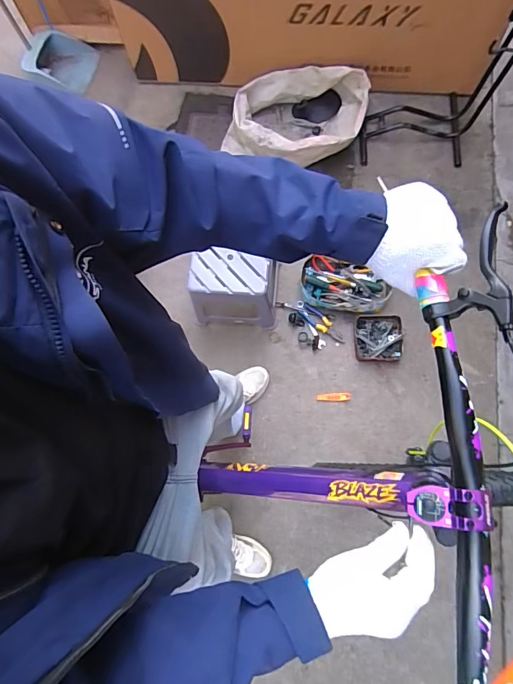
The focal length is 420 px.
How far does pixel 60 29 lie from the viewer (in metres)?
1.84

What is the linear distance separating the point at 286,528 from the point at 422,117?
1.58 m

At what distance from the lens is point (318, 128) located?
1692mm

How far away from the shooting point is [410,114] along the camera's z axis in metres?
1.64

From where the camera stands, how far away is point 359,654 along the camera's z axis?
1.19 m

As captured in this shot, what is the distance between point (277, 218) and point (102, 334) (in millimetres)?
232

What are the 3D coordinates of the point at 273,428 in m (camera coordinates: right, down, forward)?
(0.055, 0.286, 1.394)

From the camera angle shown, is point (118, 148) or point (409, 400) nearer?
point (118, 148)

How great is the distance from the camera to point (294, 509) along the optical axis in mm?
1300

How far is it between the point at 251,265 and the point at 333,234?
2.823 feet

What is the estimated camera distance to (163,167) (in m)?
0.39

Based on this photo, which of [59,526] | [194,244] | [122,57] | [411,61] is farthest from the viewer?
[122,57]

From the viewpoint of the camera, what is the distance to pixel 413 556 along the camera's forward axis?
0.45 metres

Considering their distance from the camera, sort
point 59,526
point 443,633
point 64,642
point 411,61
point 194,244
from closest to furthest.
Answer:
point 64,642 < point 59,526 < point 194,244 < point 443,633 < point 411,61

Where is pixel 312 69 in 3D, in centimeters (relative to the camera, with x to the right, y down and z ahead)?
(21.2, -102.8, 158.8)

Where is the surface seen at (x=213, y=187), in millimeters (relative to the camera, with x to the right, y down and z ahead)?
(-42, -153, 417)

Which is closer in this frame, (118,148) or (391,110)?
(118,148)

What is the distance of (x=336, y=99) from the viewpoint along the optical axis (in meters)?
1.65

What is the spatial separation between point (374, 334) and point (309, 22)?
1.12m

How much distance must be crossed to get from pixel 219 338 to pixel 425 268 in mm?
1075

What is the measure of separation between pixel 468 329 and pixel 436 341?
1.10 meters

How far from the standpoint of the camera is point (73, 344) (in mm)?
287

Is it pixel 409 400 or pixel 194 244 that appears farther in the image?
pixel 409 400
